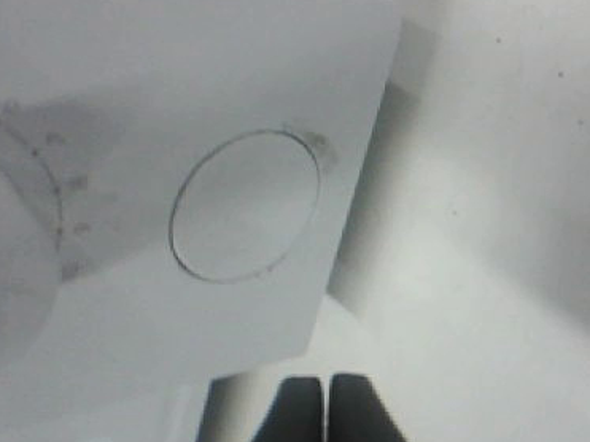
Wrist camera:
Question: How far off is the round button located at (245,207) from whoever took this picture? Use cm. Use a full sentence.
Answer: The estimated depth of the round button located at (245,207) from the camera is 16.0cm.

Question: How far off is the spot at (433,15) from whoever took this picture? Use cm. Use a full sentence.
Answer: The estimated depth of the spot at (433,15) from the camera is 17.8cm.

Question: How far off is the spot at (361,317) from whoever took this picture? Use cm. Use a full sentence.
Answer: The estimated depth of the spot at (361,317) from the camera is 20.6cm.

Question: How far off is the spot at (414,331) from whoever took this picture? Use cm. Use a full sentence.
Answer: The estimated depth of the spot at (414,331) from the camera is 19.2cm.

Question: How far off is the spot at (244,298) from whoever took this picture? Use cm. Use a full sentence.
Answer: The estimated depth of the spot at (244,298) from the camera is 17.3cm.

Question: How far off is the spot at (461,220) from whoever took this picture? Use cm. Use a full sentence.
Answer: The estimated depth of the spot at (461,220) from the camera is 17.7cm.

